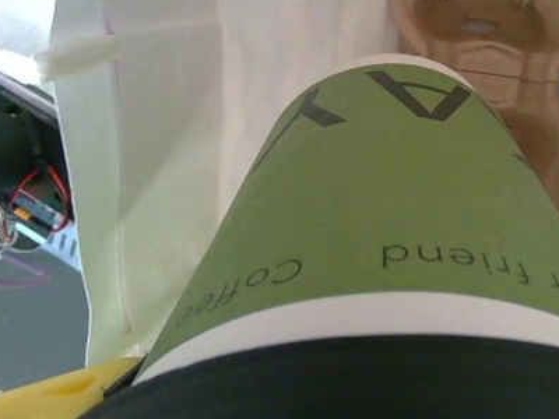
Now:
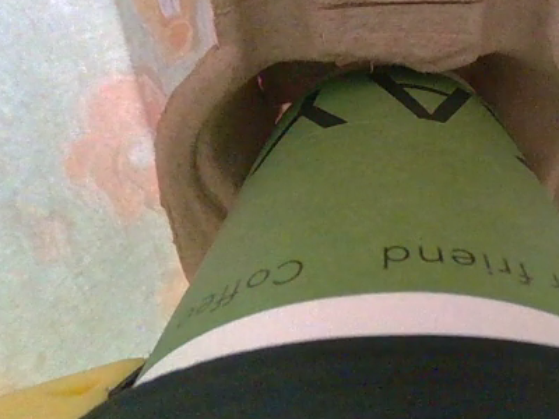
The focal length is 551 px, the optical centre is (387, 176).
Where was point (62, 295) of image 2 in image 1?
hidden
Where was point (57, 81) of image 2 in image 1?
hidden
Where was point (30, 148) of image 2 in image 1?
hidden
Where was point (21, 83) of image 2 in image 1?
hidden
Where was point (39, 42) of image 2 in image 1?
hidden
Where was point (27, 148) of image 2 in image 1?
hidden
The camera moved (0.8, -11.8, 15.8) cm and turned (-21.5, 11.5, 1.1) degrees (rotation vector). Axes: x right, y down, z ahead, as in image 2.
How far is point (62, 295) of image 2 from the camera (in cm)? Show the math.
Same point in image 1: hidden, so can't triangulate
Depth by eye ≈ 23.8 cm
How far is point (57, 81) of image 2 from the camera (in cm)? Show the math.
Same point in image 1: hidden, so can't triangulate
Depth by eye ≈ 17.4 cm
